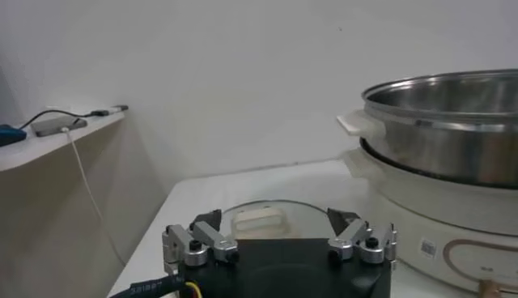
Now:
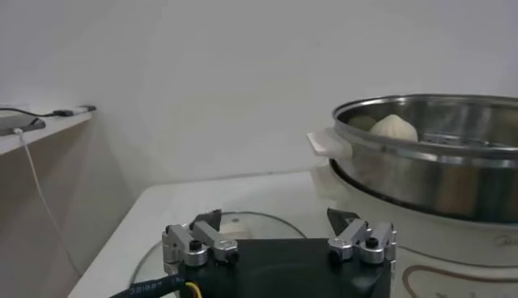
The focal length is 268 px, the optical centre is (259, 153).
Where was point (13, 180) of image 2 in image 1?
[58, 178]
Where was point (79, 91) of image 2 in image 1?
[113, 91]
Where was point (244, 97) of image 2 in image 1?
[268, 89]
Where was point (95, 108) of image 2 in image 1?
[127, 108]
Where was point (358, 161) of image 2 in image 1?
[392, 138]
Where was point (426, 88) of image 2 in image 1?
[456, 69]
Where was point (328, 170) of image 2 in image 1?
[360, 152]
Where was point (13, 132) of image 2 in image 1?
[60, 131]
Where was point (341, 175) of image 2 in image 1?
[374, 155]
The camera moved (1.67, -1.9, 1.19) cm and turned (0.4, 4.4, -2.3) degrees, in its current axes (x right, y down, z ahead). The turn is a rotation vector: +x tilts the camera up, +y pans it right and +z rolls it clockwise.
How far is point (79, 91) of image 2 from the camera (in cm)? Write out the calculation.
Match in image 1: (113, 91)
Lens distortion: small
Corrected for the turn = (113, 91) rotated by (-0.4, -4.4, 2.3) degrees = (88, 84)
Disparity in x = 88 - 79 = 9 px, too small to triangulate
Depth: about 63.8 cm
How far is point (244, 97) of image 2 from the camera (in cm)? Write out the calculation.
Match in image 1: (268, 89)
Lens distortion: small
Corrected for the turn = (268, 89) rotated by (-0.4, -4.4, 2.3) degrees = (250, 91)
Disparity in x = 250 - 244 = 6 px, too small to triangulate
Depth: about 66.2 cm
